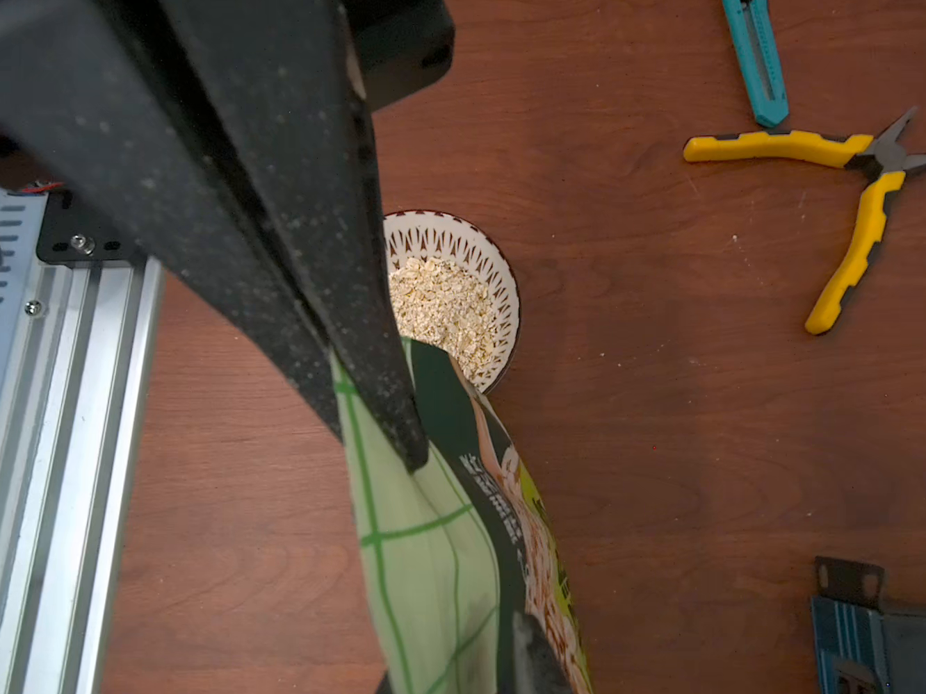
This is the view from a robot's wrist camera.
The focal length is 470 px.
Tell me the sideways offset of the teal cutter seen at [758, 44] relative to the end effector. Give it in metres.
right 0.208 m
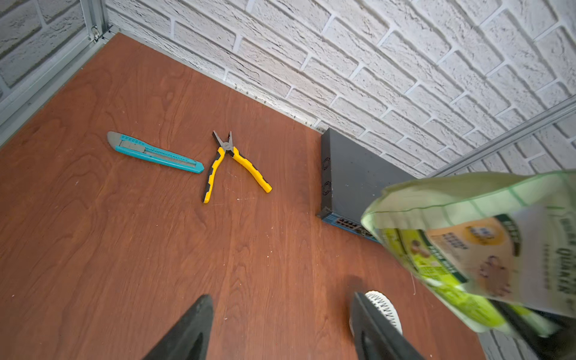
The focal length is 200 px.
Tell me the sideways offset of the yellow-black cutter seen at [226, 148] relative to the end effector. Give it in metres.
left 0.122 m
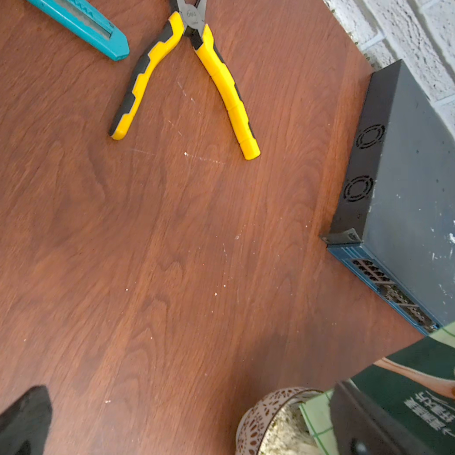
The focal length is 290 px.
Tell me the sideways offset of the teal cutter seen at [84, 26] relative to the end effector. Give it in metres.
left 0.081 m
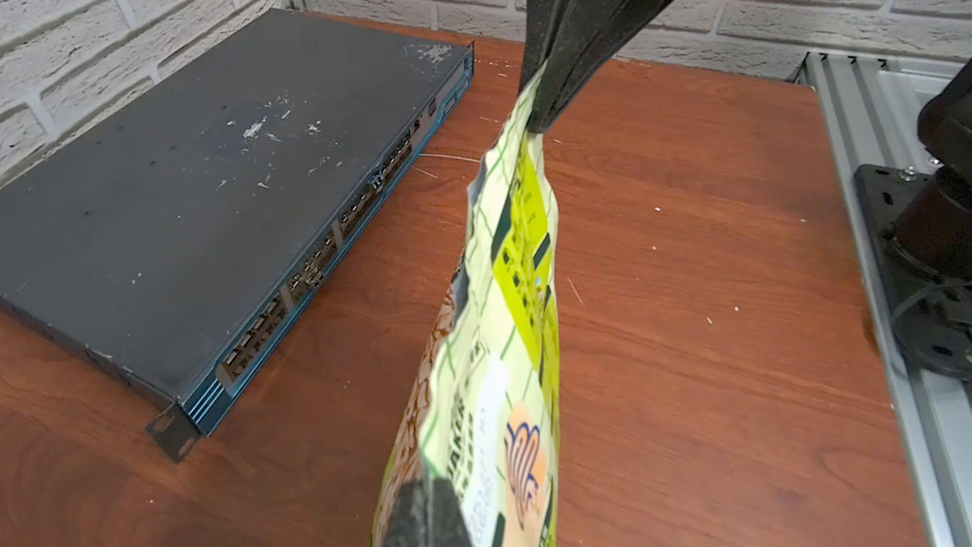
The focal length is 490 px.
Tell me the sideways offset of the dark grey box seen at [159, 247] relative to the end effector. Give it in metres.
left 0.203 m
